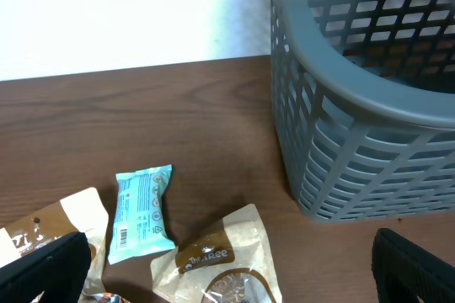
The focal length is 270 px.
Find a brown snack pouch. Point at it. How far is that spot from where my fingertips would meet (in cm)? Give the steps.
Where the fingertips would meet: pixel (215, 248), depth: about 9.5 cm
Brown snack pouch: pixel (217, 269), depth: about 30.5 cm
Forward = object depth - fingertip depth = 30.5 - 9.5 = 21.0 cm
Right of the fingertips: about 0.0 cm
Down from the fingertips: about 9.8 cm
Total distance = sqrt(forward^2 + right^2 + down^2) = sqrt(21.0^2 + 0.0^2 + 9.8^2) = 23.2 cm
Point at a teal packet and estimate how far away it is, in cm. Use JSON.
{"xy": [141, 239], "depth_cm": 34.4}
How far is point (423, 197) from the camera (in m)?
0.258
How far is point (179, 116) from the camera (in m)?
0.496
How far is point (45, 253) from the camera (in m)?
0.073
